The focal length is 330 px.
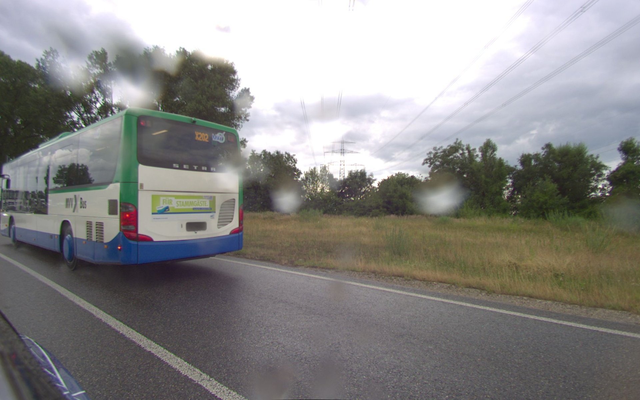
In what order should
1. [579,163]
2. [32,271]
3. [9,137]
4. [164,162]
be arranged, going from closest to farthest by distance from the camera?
[164,162]
[32,271]
[579,163]
[9,137]

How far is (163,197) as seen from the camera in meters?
4.74

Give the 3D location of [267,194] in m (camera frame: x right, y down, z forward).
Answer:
(-0.89, -0.08, 6.29)

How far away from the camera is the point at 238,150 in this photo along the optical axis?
570cm

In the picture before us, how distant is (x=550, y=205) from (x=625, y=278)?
2766 cm

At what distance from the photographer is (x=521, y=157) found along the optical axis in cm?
4083

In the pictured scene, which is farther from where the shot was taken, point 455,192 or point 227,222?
point 455,192

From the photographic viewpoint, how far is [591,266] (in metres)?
7.62

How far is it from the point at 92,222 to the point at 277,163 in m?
3.69

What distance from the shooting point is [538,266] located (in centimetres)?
767

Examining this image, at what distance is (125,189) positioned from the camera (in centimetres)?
541

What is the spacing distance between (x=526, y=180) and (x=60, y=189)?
43652mm

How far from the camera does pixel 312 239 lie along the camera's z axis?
17.2 m

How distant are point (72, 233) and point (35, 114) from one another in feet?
243

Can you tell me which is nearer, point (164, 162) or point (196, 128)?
point (164, 162)

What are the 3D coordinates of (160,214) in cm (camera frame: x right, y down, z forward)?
(-221, 22, 477)

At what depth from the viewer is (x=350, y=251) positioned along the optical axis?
12.4 meters

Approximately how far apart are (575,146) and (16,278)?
153 ft

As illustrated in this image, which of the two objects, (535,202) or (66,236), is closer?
(66,236)

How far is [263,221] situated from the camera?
6222mm

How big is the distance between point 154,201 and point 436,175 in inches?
1562

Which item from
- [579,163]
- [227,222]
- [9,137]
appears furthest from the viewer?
[9,137]

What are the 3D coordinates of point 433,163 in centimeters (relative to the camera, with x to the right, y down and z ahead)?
(1439, -422, 4038)
